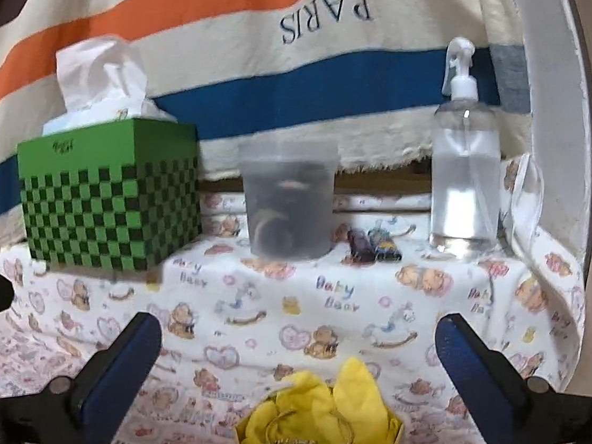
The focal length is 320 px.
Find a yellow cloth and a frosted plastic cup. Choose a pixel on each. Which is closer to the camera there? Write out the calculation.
Yellow cloth: at (356, 395), depth ≈ 23.0 cm
Frosted plastic cup: at (288, 177), depth ≈ 26.7 cm
Depths: 23.0 < 26.7
Closer: yellow cloth
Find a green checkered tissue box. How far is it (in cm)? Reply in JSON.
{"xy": [109, 194], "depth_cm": 24.4}
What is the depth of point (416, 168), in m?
0.42
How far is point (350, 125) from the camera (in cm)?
30.9
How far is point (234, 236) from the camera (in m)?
0.37
